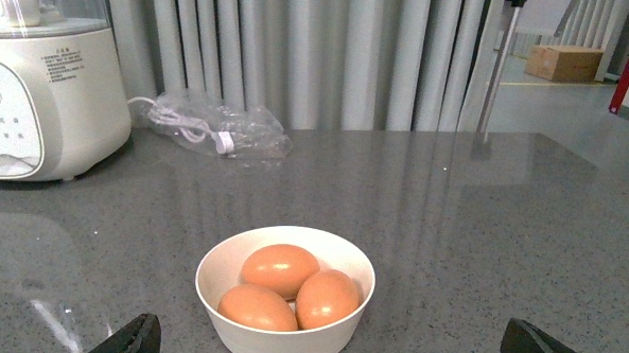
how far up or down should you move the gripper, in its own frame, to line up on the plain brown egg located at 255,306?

Down 9.8 centimetres.

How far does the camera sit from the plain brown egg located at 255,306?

About 25.9 centimetres.

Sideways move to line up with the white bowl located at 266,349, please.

Left 2.2 centimetres.

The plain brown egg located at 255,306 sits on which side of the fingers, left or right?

Left.

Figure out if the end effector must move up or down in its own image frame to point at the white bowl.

Down.

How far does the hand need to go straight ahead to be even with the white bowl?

About 10.5 centimetres.

